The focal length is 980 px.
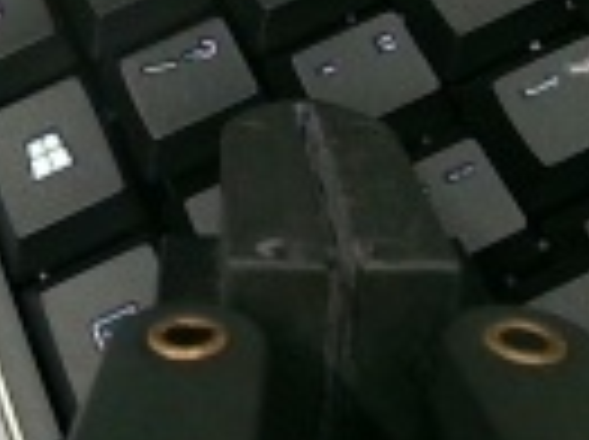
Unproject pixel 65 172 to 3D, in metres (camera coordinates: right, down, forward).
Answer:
(-0.028, -0.006, 0.117)

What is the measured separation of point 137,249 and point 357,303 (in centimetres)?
4.9

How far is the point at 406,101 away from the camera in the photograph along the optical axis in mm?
116

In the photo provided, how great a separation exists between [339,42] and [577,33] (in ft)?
0.09

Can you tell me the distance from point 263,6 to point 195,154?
0.02m

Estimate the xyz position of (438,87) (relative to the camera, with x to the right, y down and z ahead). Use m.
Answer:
(0.017, -0.016, 0.116)

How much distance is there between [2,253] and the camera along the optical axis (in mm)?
119

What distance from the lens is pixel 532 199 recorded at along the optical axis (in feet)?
0.37

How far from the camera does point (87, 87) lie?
121 millimetres

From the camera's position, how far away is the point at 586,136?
112 millimetres

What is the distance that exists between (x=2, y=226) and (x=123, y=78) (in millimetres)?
24

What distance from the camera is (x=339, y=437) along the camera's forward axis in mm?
75

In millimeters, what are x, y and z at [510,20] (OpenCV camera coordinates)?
(26, -24, 118)

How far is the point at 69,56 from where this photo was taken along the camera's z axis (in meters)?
0.12

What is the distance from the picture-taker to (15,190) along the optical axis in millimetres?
116

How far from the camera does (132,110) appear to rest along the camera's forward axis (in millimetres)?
119
